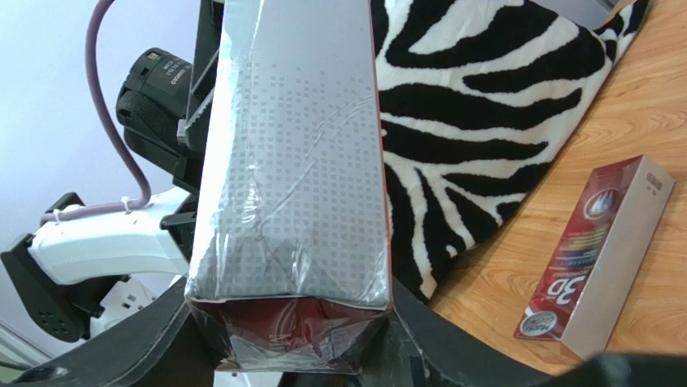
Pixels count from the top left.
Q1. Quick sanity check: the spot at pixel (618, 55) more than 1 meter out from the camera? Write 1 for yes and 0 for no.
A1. 0

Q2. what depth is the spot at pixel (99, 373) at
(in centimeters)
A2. roughly 7.1 centimeters

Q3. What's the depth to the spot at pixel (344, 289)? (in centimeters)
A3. roughly 10.0 centimeters

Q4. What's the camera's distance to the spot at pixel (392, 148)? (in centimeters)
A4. roughly 67.5 centimeters

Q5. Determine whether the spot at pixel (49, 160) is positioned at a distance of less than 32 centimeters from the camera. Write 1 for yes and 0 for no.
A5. 0

